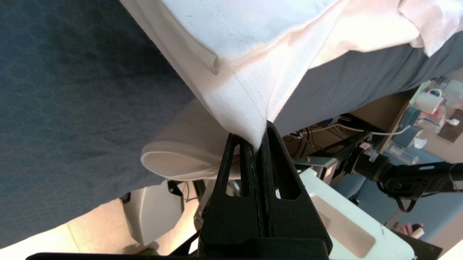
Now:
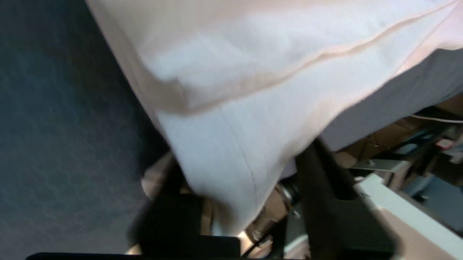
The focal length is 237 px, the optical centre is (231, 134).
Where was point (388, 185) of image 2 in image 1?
[321, 178]
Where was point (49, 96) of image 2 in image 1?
[53, 39]
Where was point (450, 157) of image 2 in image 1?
[369, 157]
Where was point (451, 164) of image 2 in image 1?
[370, 162]
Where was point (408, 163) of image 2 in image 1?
[337, 160]
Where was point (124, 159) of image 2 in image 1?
[100, 102]
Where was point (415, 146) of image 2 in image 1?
[343, 146]
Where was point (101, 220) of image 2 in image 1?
[75, 156]
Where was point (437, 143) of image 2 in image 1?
[360, 145]
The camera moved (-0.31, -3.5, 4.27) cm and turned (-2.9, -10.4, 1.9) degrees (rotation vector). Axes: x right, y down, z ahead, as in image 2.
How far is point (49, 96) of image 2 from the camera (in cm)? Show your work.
Same point in image 1: (53, 39)
Lens distortion: small
Without the rotation = (53, 39) rotated by (2.9, 10.4, -1.9) degrees = (107, 41)
Parallax in x = 107 - 49 = 58 px
Pixels from centre = 107 - 231 = -124 px
Depth = (focal length * move right - pixels from centre * move ahead) / parallax = (237 * (-0.31) - (-124) * 4.27) / 58 = (-73.47 - (-529.48)) / 58 = 456.01 / 58 = 7.9 cm
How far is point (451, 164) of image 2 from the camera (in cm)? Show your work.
Same point in image 1: (370, 162)
Lens distortion: small
Without the rotation = (370, 162) rotated by (2.9, 10.4, -1.9) degrees = (435, 147)
Parallax in y = 147 - 164 = -17 px
Pixels from centre = 147 - 134 = 13 px
Depth = (focal length * move down - pixels from centre * move ahead) / parallax = (237 * (-3.5) - 13 * 4.27) / (-17) = (-829.5 - 55.51) / (-17) = -885.01 / (-17) = 52.1 cm
